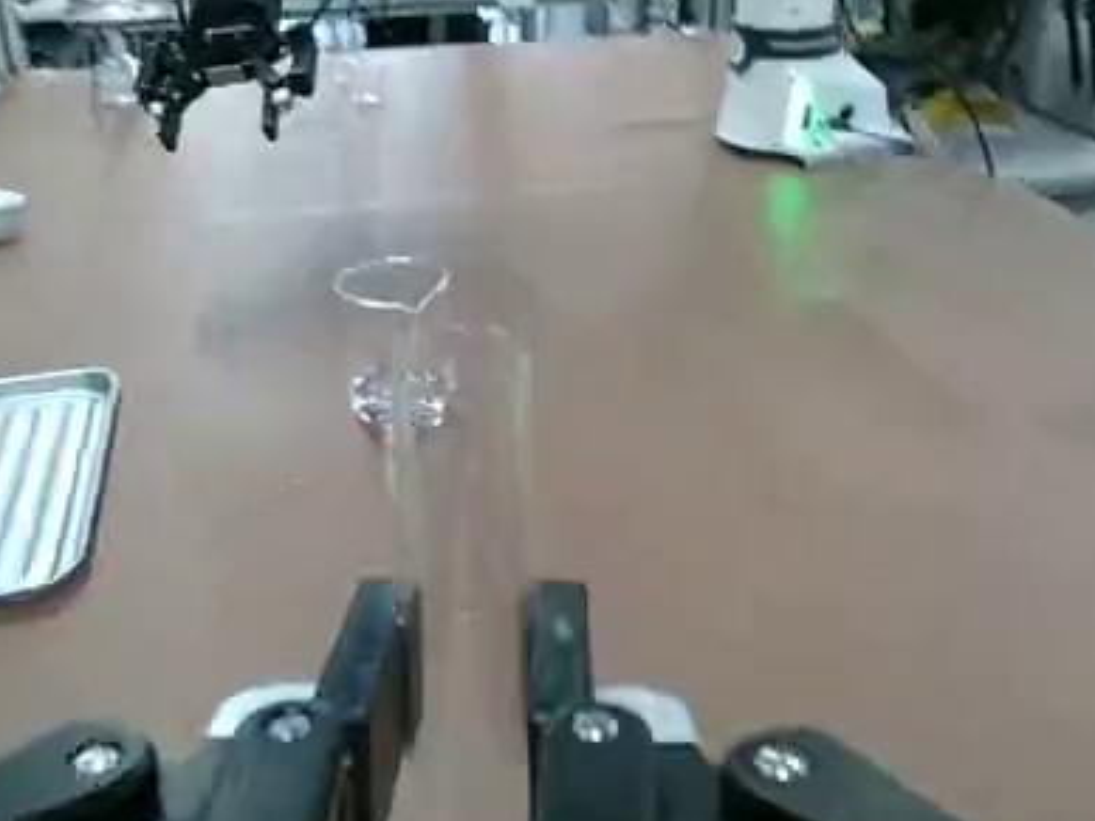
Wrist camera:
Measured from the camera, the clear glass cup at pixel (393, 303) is 93.7 centimetres away.
